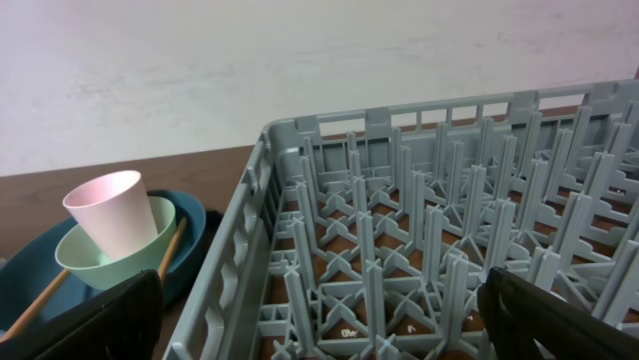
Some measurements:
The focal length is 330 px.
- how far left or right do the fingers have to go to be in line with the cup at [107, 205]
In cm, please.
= 20.5 to the left
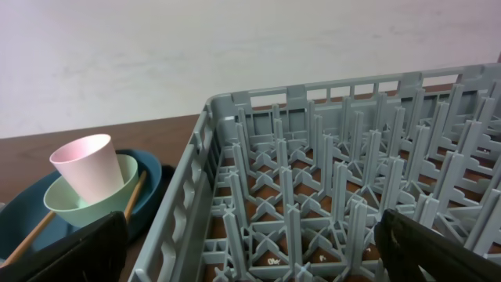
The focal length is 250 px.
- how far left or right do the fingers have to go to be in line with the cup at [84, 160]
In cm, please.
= 20.5 to the left
